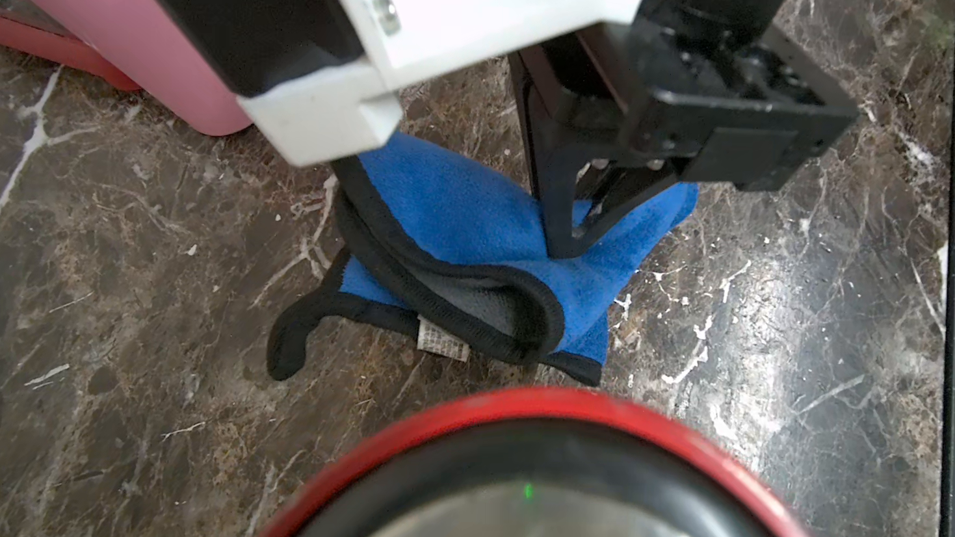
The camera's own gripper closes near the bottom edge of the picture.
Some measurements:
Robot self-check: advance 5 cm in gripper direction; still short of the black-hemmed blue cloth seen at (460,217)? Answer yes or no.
Yes

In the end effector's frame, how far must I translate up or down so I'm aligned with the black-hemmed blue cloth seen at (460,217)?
Move 2.7 cm up.

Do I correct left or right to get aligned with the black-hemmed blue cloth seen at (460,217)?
Left, that's it.

